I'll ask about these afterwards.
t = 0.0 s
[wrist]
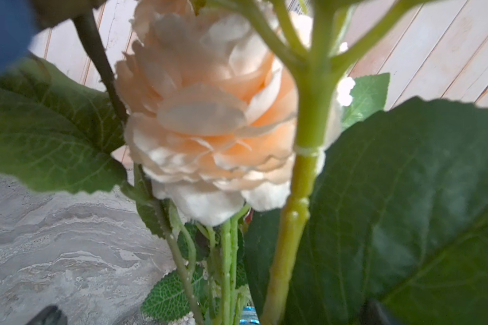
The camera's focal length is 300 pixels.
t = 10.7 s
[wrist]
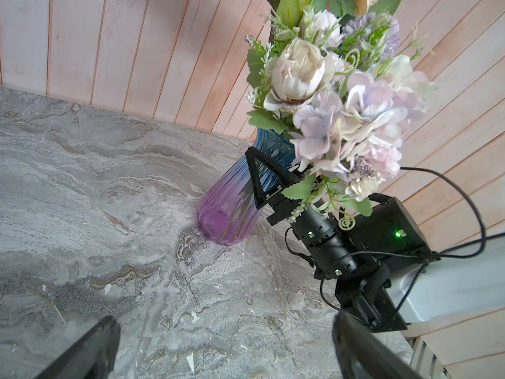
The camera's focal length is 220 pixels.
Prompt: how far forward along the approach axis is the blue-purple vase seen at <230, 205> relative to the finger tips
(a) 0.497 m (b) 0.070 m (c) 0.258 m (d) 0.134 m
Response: (c)

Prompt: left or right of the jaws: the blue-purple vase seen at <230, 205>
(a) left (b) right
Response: (b)

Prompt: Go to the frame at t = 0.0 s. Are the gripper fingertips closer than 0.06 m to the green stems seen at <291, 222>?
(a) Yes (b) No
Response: (a)

